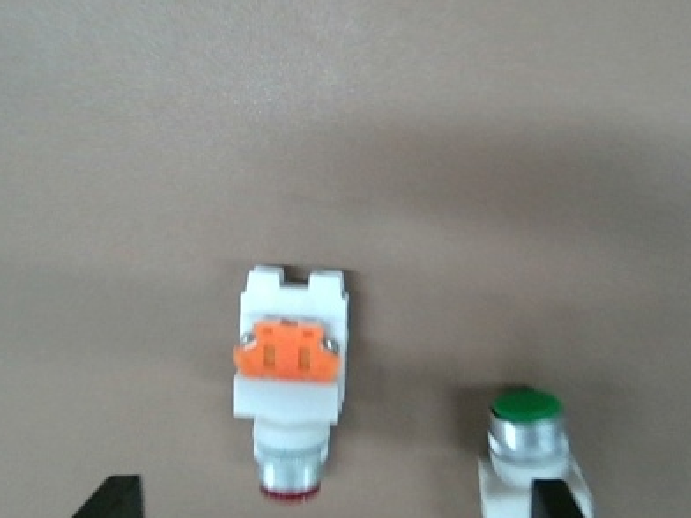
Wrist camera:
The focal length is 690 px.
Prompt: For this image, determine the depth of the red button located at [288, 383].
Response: The red button located at [288, 383] sits about 23 centimeters away.

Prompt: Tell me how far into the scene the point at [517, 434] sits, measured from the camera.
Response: 23 centimeters.

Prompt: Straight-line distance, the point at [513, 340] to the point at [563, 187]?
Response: roughly 6 centimeters

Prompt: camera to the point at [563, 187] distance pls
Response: I'd estimate 24 centimeters.

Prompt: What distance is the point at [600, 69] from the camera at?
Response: I'd say 23 centimeters.

